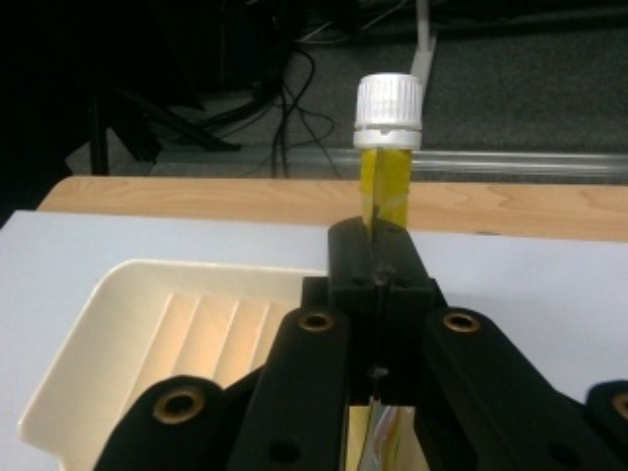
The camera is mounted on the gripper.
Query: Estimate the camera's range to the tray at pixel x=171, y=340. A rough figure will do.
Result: Roughly 12 inches from the viewpoint.
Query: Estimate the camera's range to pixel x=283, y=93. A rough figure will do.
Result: Roughly 69 inches from the viewpoint.
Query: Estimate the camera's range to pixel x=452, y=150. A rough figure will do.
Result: Roughly 53 inches from the viewpoint.
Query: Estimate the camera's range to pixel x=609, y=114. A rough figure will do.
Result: Roughly 51 inches from the viewpoint.
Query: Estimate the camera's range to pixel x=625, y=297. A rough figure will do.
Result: Roughly 12 inches from the viewpoint.
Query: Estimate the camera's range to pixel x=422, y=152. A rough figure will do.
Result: Roughly 54 inches from the viewpoint.
